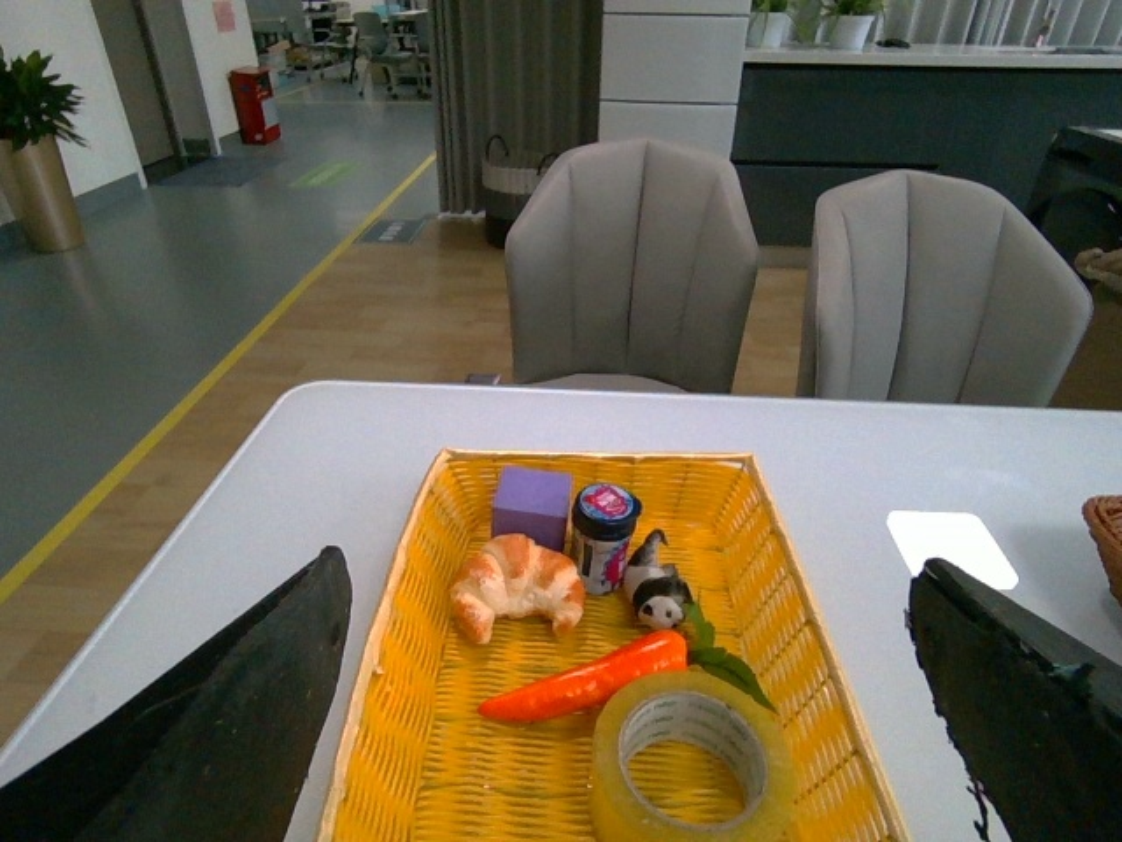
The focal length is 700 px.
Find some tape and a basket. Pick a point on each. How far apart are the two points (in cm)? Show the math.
Tape: at (695, 709), depth ≈ 40.7 cm
Basket: at (426, 772), depth ≈ 40.3 cm
Offset across the image ≈ 16.0 cm
Depth offset = 40.7 − 40.3 = 0.4 cm
Straight-line distance = √(offset across the image² + depth offset²) = √(16.0² + 0.4²) = 16.0 cm
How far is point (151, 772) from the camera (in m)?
0.061
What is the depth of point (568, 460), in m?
0.586
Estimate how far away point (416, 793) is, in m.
0.390
